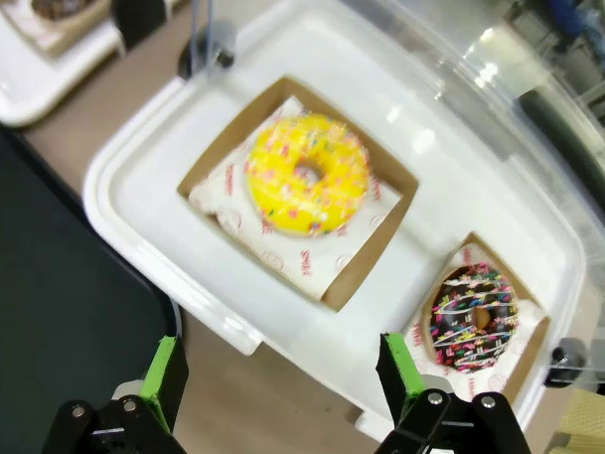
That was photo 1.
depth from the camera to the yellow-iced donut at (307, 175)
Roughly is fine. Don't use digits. twenty-seven centimetres
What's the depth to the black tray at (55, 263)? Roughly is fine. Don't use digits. twenty-four centimetres
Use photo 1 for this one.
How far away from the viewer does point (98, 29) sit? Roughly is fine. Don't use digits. twenty-seven centimetres
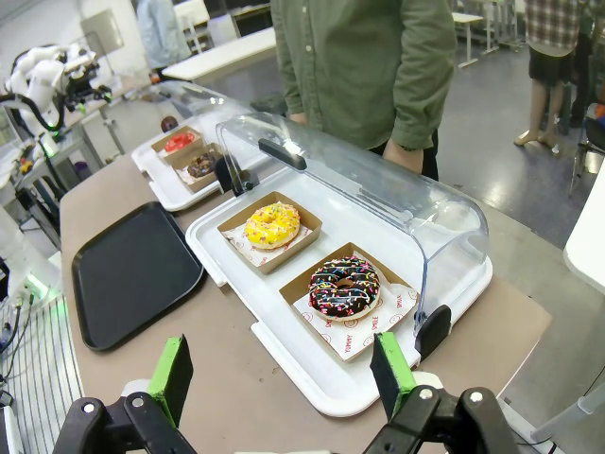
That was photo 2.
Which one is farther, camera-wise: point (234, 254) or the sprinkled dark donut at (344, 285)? point (234, 254)
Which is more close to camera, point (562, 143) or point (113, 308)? point (113, 308)
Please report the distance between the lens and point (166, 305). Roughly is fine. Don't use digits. fifty-three centimetres
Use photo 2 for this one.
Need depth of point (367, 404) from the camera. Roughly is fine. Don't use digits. thirty-four centimetres
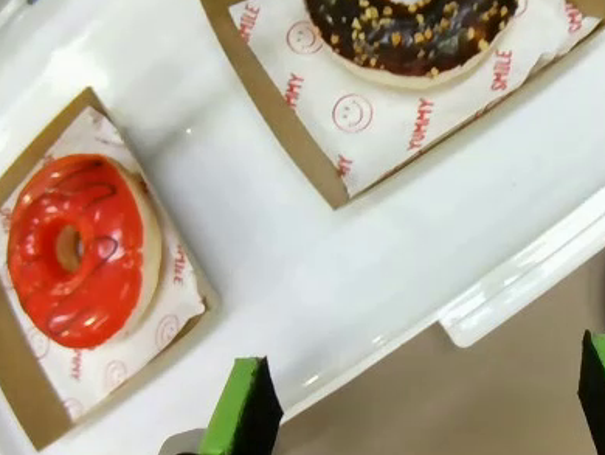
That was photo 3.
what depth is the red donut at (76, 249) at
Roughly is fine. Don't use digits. twenty-six centimetres
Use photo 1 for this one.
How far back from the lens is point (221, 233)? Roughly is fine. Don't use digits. twenty-seven centimetres
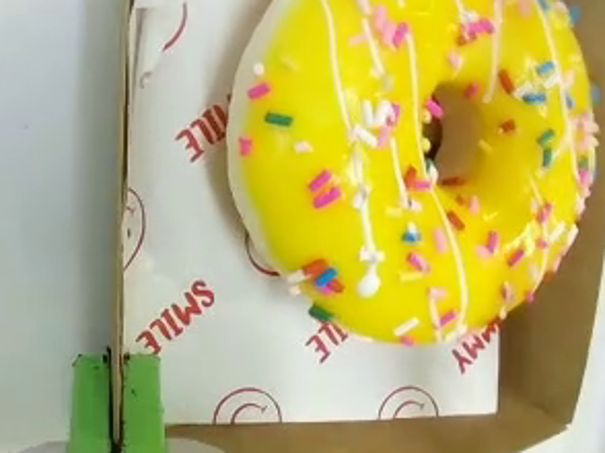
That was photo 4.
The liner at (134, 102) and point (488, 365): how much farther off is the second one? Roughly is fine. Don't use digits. six centimetres
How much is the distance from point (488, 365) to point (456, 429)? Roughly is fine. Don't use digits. two centimetres
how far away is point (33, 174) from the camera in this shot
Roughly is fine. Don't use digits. fourteen centimetres
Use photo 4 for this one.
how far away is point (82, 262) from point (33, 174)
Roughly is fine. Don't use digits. two centimetres
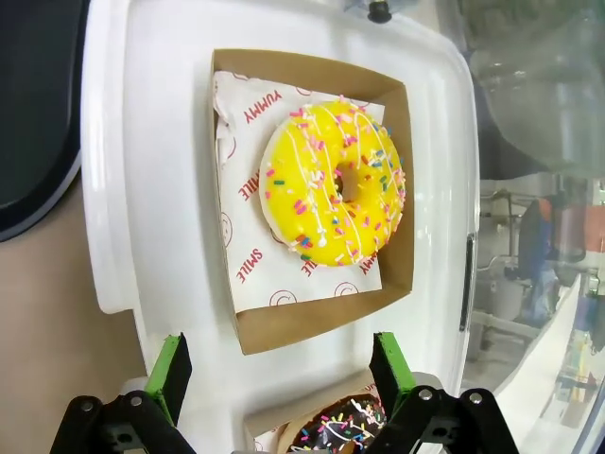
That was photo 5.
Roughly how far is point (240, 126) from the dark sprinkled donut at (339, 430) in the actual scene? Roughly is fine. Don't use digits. twenty centimetres
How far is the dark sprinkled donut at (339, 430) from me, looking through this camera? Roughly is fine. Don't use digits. twenty centimetres
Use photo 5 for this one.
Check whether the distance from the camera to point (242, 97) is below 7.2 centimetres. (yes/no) no
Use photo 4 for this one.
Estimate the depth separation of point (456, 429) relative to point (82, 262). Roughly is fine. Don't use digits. four centimetres
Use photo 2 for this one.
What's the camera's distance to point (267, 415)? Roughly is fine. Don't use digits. thirty-seven centimetres
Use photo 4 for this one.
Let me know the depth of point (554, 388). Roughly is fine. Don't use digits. twenty-one centimetres
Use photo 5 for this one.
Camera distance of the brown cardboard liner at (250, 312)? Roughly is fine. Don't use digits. nineteen centimetres
